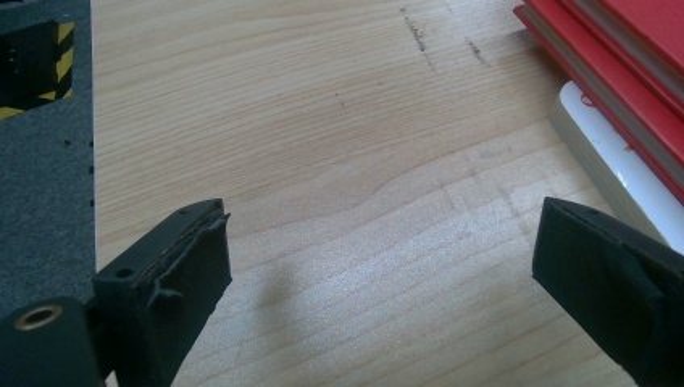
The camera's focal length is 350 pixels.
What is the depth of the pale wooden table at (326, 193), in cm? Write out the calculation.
Physical size: about 19.0 cm
Edges: (95, 193), (600, 193)
Size in the image = 600 - 95 = 505 px
Distance from the camera = focal length * physical size / size in the image = 350 * 19.0 / 505 = 13.2 cm
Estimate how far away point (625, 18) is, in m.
0.111
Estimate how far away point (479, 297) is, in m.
0.110
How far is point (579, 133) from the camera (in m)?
0.121
